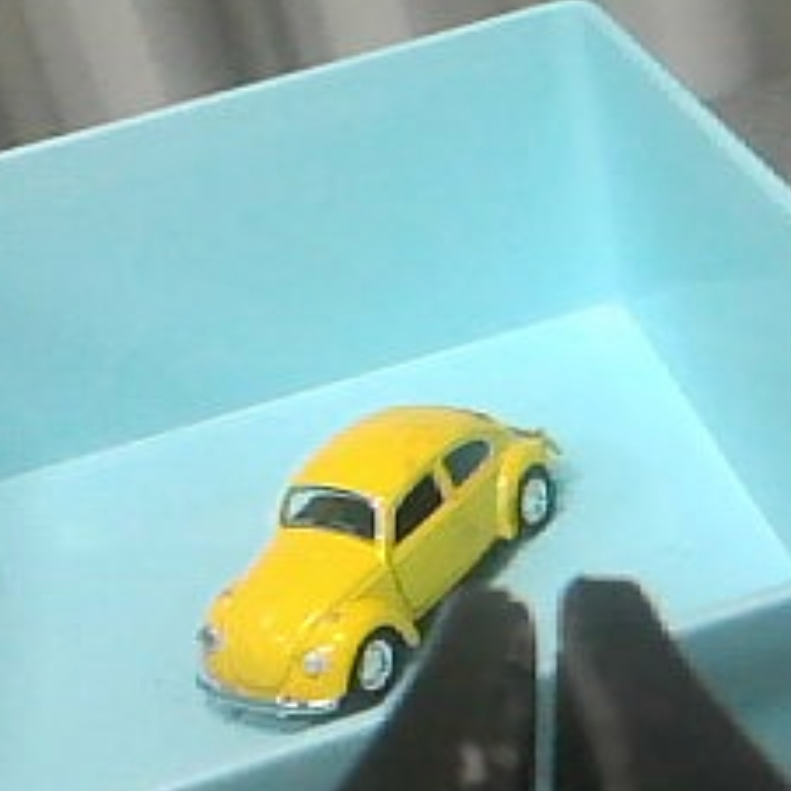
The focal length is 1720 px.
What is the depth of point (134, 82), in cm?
69.7
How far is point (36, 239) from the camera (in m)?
0.513
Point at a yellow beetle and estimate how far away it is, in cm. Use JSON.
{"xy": [414, 491], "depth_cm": 40.8}
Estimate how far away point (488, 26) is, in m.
0.514
